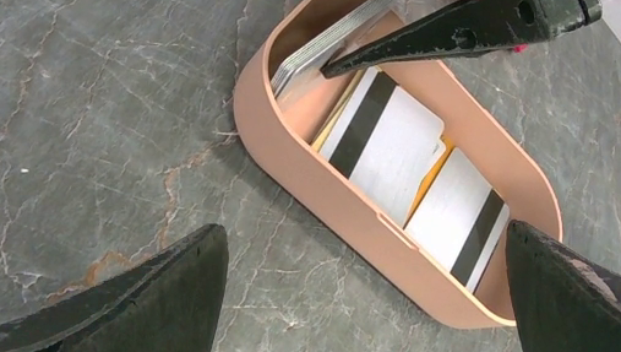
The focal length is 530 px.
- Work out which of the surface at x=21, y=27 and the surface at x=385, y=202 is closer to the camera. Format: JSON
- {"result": "surface at x=21, y=27"}
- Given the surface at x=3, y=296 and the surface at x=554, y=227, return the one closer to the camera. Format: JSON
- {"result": "surface at x=3, y=296"}
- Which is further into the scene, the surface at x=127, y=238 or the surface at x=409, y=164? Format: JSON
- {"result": "surface at x=409, y=164"}
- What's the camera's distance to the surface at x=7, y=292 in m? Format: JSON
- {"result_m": 0.191}
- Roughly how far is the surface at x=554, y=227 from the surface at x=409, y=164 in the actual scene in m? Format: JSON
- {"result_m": 0.095}
